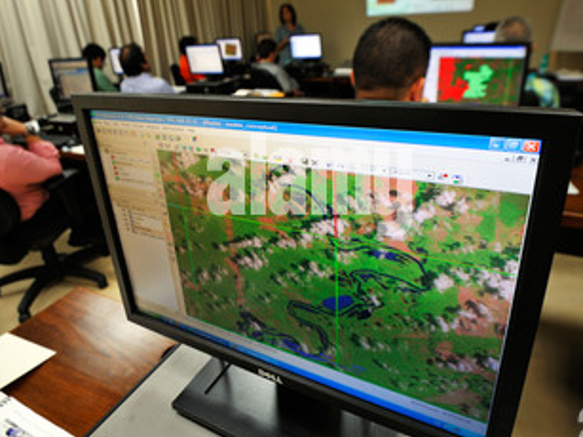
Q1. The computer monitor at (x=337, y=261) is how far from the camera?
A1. 519 millimeters

